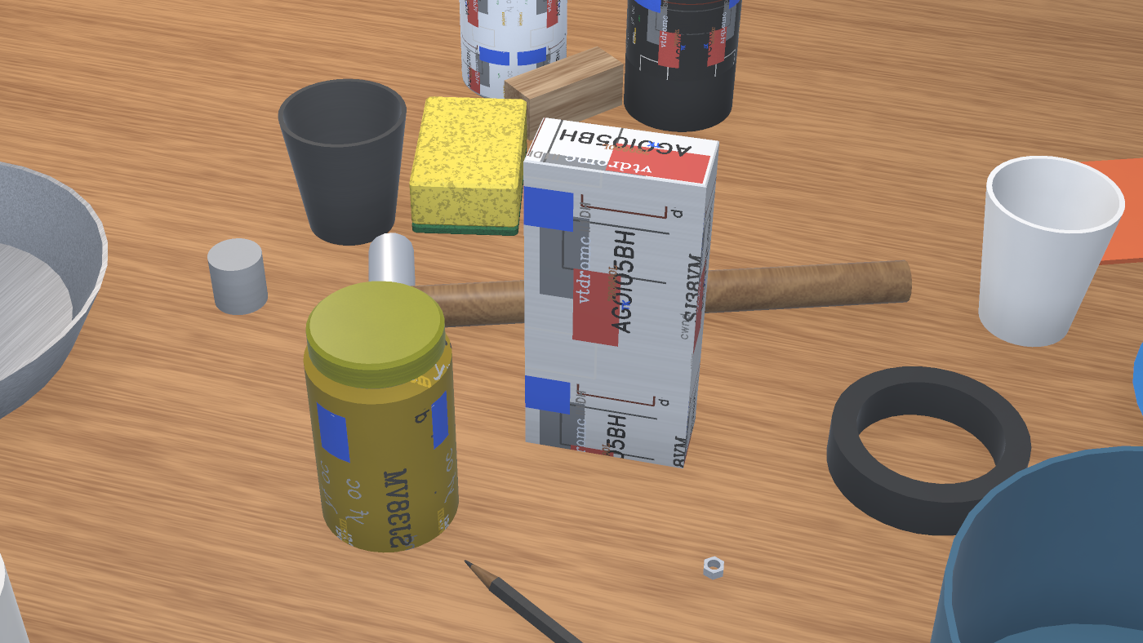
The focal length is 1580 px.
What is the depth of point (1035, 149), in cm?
106.6
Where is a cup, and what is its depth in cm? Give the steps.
Location: (1038, 259)
Edges: (991, 332), (1071, 160)
Span in the image = √((1071 - 991)² + (332 - 160)²) = 190 px
Physical span ≈ 10.7 cm
Distance from the camera = focal length · physical span / span in the image = 1580 · 10.7 / 190 = 89.0 cm
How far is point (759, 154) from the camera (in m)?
1.057
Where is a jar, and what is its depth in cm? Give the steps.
Location: (382, 415)
Edges: (368, 281), (402, 550)
Span in the image = √((402 - 368)² + (550 - 281)²) = 271 px
Physical span ≈ 13.4 cm
Distance from the camera = focal length · physical span / span in the image = 1580 · 13.4 / 271 = 78.1 cm
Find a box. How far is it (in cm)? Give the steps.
Location: (615, 288)
Edges: (524, 285), (705, 300)
Span in the image = √((705 - 524)² + (300 - 285)²) = 182 px
Physical span ≈ 8.9 cm
Distance from the camera = focal length · physical span / span in the image = 1580 · 8.9 / 182 = 77.3 cm
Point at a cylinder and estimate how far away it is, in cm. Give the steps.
Location: (237, 276)
Edges: (232, 239), (244, 314)
Span in the image = √((244 - 232)² + (314 - 239)²) = 76 px
Physical span ≈ 4.4 cm
Distance from the camera = focal length · physical span / span in the image = 1580 · 4.4 / 76 = 91.5 cm
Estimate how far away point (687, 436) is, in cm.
82.4
